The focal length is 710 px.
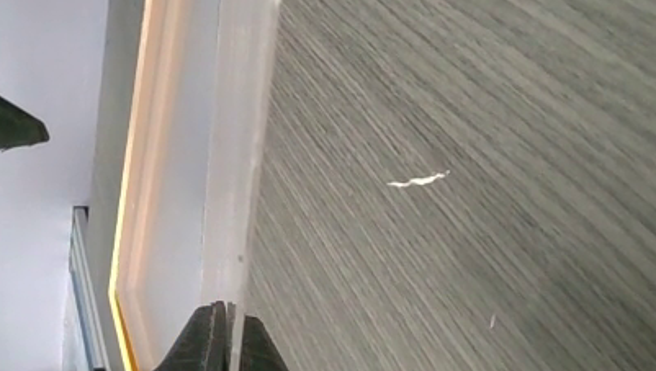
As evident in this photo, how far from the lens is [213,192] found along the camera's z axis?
321 millimetres

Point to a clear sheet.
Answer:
[252,95]

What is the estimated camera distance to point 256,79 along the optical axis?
10.80 inches

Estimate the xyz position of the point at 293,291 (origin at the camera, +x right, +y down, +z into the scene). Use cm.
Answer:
(-1.3, 3.7, 24.5)

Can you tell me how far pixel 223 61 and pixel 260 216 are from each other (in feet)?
0.257

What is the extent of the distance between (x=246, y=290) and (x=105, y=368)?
0.354 m

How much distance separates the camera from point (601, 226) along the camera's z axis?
13.2 cm

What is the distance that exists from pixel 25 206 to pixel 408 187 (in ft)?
2.059

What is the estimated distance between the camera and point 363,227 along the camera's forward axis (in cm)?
20.4

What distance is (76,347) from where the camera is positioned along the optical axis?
28.77 inches

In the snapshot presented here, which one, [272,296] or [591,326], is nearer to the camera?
[591,326]

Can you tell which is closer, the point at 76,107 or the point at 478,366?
the point at 478,366

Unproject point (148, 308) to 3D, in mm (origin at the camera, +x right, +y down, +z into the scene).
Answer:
(-113, 77, 429)

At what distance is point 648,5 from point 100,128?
0.534m

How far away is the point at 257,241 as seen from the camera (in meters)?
0.273

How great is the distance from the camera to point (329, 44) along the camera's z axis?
0.223 m

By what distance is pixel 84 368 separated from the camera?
687mm

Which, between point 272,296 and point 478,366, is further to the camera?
point 272,296
